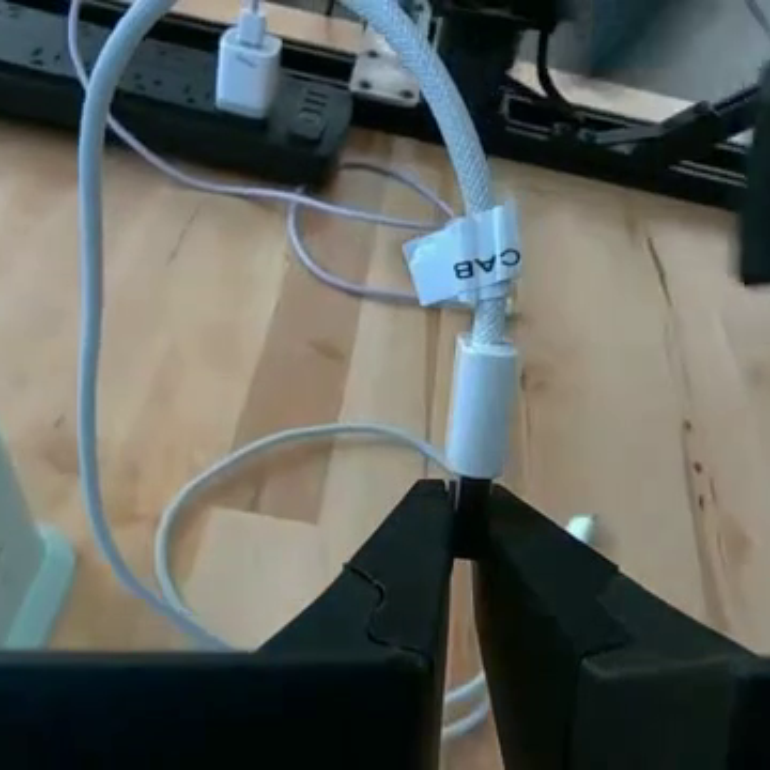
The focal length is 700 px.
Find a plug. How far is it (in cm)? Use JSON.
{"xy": [249, 45], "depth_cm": 38.5}
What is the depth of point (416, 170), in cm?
47.3
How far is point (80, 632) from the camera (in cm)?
23.9
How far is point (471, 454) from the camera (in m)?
0.095
